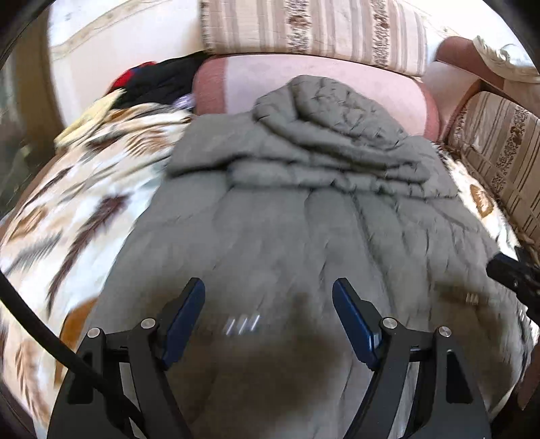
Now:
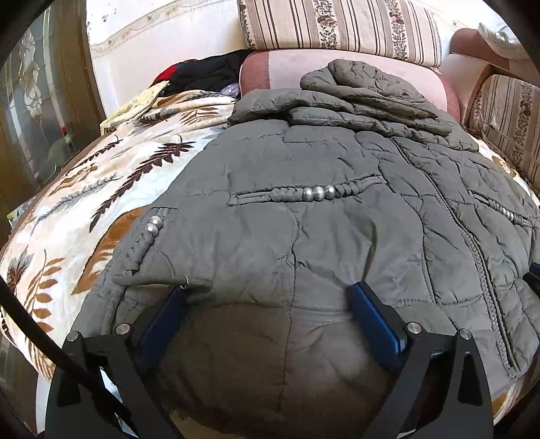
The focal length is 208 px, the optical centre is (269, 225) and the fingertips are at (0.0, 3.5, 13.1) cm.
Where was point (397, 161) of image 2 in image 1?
[349, 257]
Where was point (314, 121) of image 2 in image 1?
[256, 184]
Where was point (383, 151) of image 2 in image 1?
[336, 234]
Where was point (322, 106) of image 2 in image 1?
[270, 159]
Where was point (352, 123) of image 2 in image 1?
[305, 184]
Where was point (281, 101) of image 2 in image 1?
[219, 153]
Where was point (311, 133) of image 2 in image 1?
[249, 208]
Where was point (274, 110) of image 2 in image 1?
[209, 166]
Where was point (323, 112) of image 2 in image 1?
[270, 170]
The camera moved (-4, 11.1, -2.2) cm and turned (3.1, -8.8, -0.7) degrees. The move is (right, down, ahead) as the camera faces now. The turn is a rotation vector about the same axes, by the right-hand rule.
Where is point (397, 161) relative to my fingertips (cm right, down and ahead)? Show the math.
Match in image 1: (349, 257)
Lens distortion: too large to triangulate
Depth by eye ≈ 18.9 cm
Right of the camera ≈ 14.1 cm
Down from the camera ≈ -7.0 cm
Offset = (right, down, depth) − fingertips = (14.1, -7.0, 18.9) − (0.0, 3.5, 13.1) = (14.1, -10.5, 5.8) cm
If I closed now, would that point be between the fingertips? no
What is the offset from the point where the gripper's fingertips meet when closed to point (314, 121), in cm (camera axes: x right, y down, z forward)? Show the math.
Match in image 1: (256, 184)
Lens distortion: too large to triangulate
Depth by eye ≈ 25.9 cm
Right of the camera ≈ 6.2 cm
Down from the camera ≈ -14.4 cm
Offset = (right, down, depth) − fingertips = (6.2, -14.4, 25.9) − (0.0, 3.5, 13.1) = (6.2, -17.9, 12.8) cm
If I closed now, would that point be between the fingertips? no
